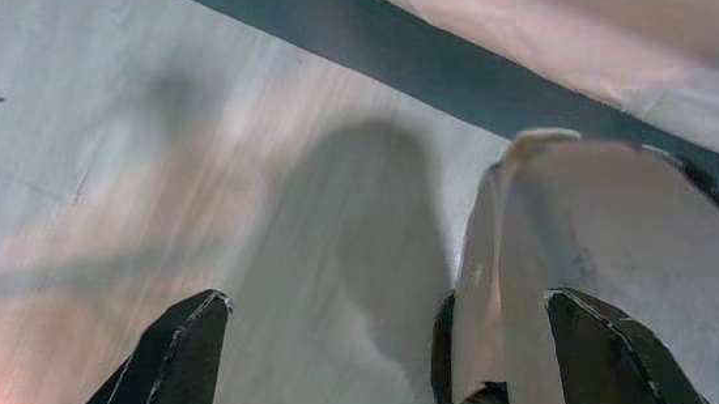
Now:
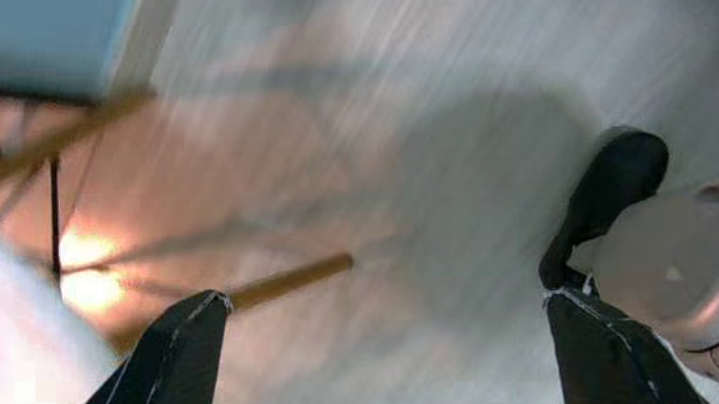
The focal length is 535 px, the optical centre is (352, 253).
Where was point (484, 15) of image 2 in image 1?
[287, 200]
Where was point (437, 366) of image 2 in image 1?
out of view
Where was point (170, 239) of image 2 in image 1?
out of view
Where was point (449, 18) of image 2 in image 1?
[248, 205]
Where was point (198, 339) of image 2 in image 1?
on the gripper
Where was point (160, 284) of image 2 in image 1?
out of view
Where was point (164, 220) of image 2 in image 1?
out of view
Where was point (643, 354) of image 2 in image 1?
on the gripper
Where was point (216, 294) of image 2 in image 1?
on the gripper
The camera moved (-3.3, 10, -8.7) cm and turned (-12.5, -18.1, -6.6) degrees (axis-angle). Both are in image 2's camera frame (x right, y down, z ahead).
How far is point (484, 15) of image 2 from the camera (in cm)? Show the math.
In image 1: (287, 200)
Lens distortion: small
Without the rotation = (287, 200) rotated by (12.5, 18.1, 6.6) degrees = (473, 78)
Disparity in y = 78 − 15 = 63 px
Pixels from centre = 78 − 253 = -175 px
Depth = (focal length × move down − pixels from centre × move ahead) / disparity = (535 × 10 − (-175) × (-8.7)) / 63 = (5350 − 1522.5) / 63 = 3827.5 / 63 = 60.8 cm
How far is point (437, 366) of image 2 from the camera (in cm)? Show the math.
In image 1: out of view, so can't triangulate
Depth ≈ 70.8 cm
